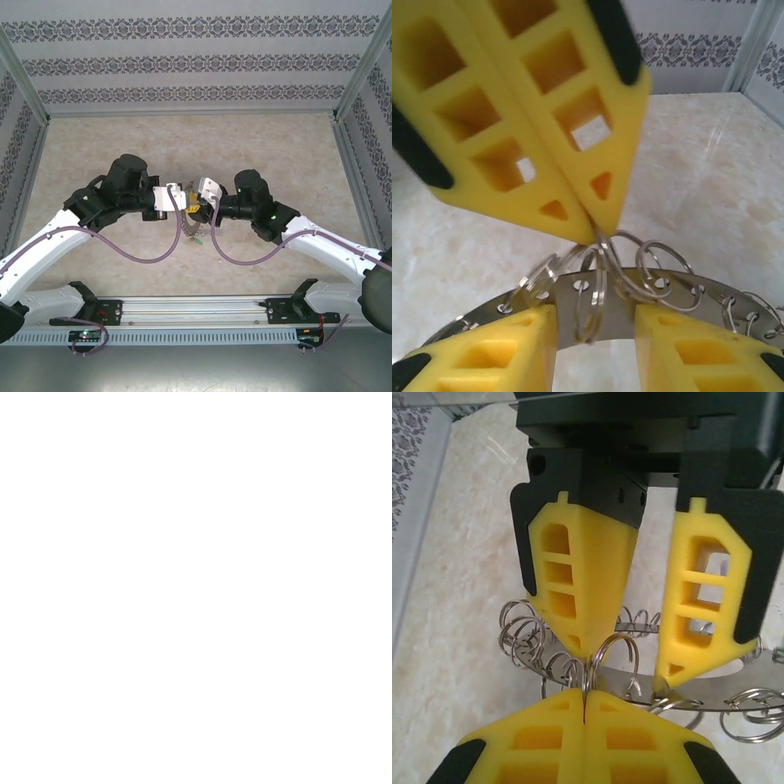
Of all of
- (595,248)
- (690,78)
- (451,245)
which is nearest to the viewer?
(595,248)

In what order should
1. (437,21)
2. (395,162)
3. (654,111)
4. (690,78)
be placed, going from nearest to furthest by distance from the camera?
(437,21)
(395,162)
(654,111)
(690,78)

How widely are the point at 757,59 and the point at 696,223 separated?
1.706ft

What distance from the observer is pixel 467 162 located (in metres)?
0.065

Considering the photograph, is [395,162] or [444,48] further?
[395,162]

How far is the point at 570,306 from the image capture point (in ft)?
0.300

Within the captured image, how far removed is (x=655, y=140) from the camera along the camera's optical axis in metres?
0.556

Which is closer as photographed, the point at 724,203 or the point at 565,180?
the point at 565,180

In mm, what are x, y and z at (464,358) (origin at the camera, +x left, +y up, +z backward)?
(26, -34, -66)

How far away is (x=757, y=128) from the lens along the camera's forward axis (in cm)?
62.3

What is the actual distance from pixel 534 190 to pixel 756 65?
2.717 ft

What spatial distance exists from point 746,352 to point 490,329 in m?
0.056

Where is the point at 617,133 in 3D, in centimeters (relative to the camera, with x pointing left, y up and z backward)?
(-0.6, 1.3, -6.6)

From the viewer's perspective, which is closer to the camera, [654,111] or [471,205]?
[471,205]

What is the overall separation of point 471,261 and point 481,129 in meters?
0.306

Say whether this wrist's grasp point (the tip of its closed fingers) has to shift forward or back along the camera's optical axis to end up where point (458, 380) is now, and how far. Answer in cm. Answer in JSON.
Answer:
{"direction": "back", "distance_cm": 3.5}

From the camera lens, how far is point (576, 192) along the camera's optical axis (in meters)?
0.070

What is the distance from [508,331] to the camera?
0.074 metres

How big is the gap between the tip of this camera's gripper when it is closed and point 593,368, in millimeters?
224

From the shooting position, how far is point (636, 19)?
62.9 cm

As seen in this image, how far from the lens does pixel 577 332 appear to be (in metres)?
0.094

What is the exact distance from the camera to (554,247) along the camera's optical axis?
375 mm

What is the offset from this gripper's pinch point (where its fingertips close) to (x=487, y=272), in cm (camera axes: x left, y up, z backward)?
(10.9, -4.5, -25.0)

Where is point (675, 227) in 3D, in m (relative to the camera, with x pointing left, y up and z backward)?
(-0.113, -0.041, -0.415)

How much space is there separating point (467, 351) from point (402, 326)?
0.931 feet

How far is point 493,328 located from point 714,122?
0.632m

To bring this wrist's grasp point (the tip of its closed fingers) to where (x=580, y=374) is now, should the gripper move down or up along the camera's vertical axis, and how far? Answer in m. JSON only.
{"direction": "down", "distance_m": 0.121}
